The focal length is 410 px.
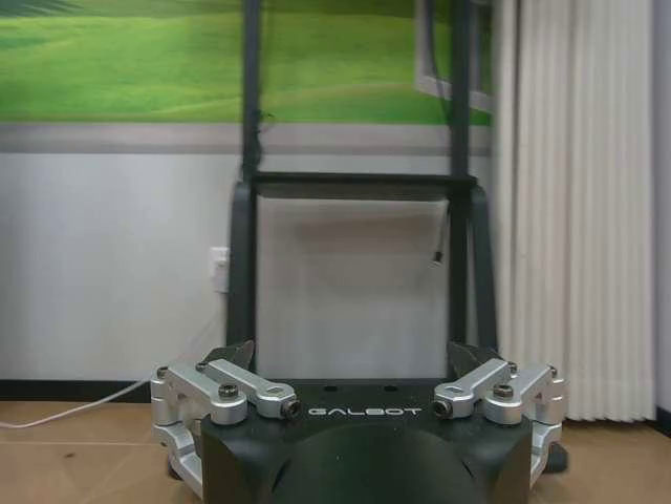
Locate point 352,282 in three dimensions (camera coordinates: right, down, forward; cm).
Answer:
(6.1, 7.6, 113.7)

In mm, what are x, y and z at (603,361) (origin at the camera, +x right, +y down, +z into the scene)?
(662, 258, 988)

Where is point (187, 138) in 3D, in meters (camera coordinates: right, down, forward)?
(-0.395, -0.322, 1.123)

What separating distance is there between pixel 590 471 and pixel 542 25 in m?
1.000

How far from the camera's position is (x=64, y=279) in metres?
1.131

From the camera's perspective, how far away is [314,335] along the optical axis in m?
1.139

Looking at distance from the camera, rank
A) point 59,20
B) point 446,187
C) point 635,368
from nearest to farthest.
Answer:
point 446,187 → point 635,368 → point 59,20

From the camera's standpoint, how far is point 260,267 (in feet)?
3.722

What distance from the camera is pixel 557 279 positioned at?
3.242ft

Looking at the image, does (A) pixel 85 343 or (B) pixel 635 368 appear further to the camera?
(A) pixel 85 343

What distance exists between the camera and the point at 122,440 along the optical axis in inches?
36.27

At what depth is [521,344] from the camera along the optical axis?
988mm

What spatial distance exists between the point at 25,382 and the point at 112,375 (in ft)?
0.771

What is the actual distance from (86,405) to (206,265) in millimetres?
488

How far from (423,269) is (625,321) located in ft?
1.635

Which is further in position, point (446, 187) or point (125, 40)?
point (125, 40)

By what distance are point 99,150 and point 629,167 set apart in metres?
1.368

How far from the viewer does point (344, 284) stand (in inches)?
44.74

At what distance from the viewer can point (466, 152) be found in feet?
3.301

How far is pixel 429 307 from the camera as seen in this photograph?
114.0 cm

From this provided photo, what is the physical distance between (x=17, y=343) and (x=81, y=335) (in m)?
0.178

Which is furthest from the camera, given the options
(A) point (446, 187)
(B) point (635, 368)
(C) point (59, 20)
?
(C) point (59, 20)

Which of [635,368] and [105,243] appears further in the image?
[105,243]
